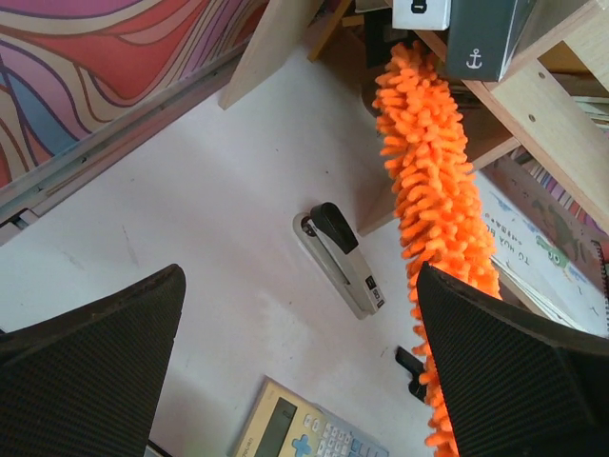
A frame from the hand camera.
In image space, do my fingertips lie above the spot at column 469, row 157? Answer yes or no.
No.

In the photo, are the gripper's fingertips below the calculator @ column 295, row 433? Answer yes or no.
No.

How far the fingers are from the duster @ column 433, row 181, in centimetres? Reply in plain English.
From the end effector fingertips to the duster @ column 433, row 181 it is 17.7 centimetres.

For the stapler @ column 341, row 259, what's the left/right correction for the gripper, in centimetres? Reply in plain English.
To line the gripper up with the stapler @ column 341, row 259, it needs to move 4.5 centimetres to the right.

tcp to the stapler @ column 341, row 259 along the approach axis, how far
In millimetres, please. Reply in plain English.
The approach-axis offset between the TCP and the stapler @ column 341, row 259 is 172 millimetres.

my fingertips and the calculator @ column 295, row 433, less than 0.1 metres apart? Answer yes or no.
no

